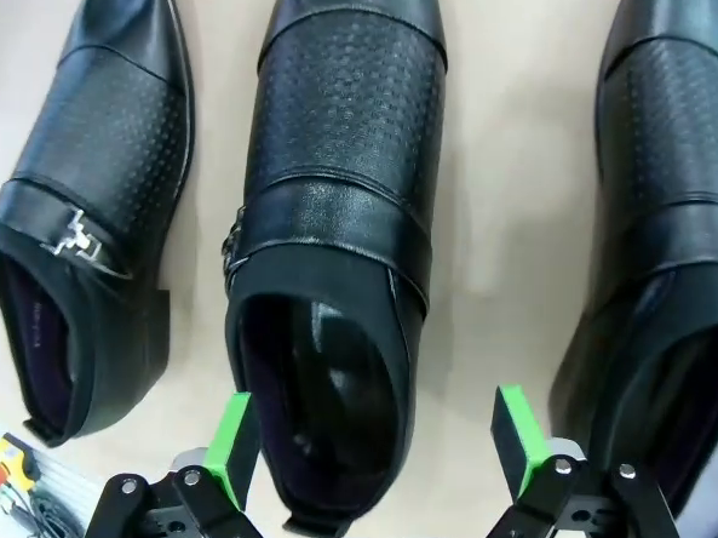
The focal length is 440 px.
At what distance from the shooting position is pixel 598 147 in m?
0.182

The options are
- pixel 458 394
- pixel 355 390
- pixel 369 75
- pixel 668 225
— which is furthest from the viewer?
pixel 458 394

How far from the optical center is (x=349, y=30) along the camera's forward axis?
152 millimetres

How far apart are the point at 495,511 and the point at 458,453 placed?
59 mm

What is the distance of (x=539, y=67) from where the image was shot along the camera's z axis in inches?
7.07

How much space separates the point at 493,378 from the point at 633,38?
0.183m

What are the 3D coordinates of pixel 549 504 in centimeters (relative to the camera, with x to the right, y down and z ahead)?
(4.0, 5.0, 7.8)

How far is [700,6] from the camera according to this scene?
0.119 m

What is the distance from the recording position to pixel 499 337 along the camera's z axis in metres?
0.219

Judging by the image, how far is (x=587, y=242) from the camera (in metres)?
0.196

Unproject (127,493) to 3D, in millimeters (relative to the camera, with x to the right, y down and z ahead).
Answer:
(-54, 52, 83)

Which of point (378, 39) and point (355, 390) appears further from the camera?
point (355, 390)

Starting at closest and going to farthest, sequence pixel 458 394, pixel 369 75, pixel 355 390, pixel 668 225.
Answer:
1. pixel 668 225
2. pixel 369 75
3. pixel 355 390
4. pixel 458 394

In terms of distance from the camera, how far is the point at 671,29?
4.99 inches

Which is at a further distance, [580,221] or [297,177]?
[580,221]

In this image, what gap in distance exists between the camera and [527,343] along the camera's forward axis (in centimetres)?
21.6

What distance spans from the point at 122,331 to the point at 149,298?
2.7cm

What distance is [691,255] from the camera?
0.112 meters

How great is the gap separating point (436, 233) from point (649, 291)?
109 millimetres

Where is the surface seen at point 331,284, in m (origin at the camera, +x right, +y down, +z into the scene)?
(-0.008, 0.004, 0.124)

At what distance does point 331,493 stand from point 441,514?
0.132 meters

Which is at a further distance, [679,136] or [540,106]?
[540,106]

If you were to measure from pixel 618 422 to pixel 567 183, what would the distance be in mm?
113
